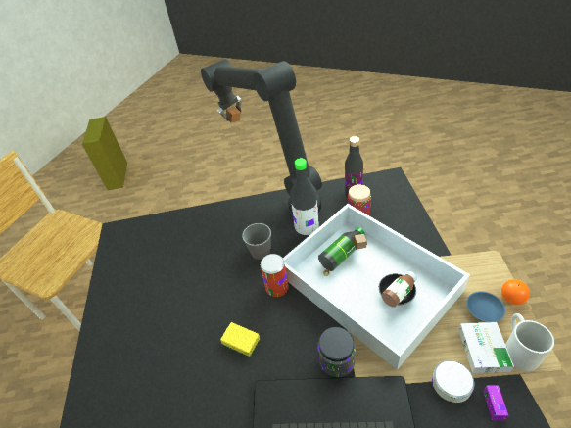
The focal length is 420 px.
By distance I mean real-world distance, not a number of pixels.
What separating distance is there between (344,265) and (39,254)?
4.945 ft

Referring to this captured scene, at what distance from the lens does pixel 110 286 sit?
1.279m

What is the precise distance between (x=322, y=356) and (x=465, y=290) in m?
0.452

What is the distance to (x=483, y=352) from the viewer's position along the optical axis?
1.004 meters

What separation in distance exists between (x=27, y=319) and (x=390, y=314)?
2.045 meters

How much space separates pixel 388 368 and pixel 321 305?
8.85 inches

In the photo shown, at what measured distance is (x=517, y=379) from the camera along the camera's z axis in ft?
3.241

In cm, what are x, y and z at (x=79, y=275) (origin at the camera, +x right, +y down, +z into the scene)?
(-121.5, 36.4, 240.8)

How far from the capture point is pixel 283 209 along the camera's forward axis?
1.435 metres

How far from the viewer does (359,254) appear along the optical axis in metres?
1.265

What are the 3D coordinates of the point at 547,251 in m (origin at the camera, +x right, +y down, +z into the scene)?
(1.346, 0.190, 2.220)

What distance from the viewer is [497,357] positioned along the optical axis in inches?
39.04

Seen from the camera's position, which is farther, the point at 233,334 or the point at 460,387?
the point at 233,334

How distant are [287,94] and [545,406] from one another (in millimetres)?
1597

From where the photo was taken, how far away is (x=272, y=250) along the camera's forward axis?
4.316 ft

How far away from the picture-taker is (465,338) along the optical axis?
1.030m

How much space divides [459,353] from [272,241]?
1.986 feet

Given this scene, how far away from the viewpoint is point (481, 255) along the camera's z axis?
1226 millimetres

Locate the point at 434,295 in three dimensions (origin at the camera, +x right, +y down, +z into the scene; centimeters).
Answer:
(39.8, 21.8, 114.8)
